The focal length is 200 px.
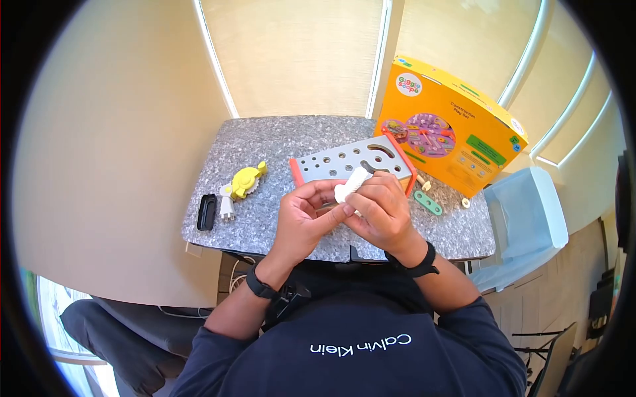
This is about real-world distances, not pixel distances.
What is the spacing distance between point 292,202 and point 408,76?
0.382 meters

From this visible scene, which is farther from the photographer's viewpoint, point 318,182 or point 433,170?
point 433,170

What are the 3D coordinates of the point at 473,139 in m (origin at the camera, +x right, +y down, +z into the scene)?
(0.380, -0.157, 0.387)

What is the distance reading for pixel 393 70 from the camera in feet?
1.224

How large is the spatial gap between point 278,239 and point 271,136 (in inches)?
18.59

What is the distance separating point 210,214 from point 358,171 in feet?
1.471

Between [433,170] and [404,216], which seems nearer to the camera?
[404,216]

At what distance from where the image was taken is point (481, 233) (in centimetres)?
48.6

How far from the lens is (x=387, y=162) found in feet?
1.342

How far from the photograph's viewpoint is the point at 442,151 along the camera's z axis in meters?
0.478

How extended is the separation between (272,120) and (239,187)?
0.983 ft

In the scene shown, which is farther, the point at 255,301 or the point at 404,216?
the point at 255,301

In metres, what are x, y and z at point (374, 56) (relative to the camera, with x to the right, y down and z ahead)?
(0.250, -0.692, 0.760)

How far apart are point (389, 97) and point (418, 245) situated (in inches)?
14.65

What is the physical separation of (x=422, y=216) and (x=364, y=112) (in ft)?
2.592

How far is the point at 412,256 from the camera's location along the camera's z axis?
28.1cm

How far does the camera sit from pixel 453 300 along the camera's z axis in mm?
278

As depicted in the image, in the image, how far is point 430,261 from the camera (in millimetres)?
289

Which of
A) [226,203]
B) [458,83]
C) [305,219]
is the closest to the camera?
[305,219]

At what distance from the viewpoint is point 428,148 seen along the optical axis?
1.643 feet

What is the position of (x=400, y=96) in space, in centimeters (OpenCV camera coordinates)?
(19.4, -26.1, 42.7)

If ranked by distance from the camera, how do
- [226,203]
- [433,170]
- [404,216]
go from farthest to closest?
1. [433,170]
2. [226,203]
3. [404,216]

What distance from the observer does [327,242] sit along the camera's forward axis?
49.0 centimetres
